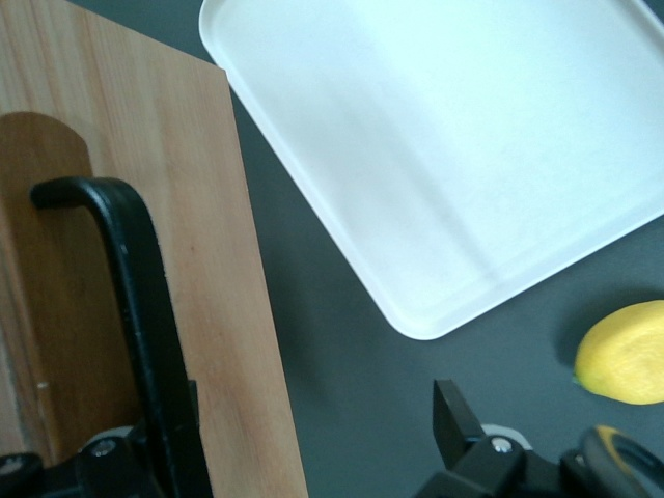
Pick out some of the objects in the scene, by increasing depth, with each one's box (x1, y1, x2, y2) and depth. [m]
yellow lemon: [575, 300, 664, 405], 0.260 m
white plastic tray: [200, 0, 664, 339], 0.320 m

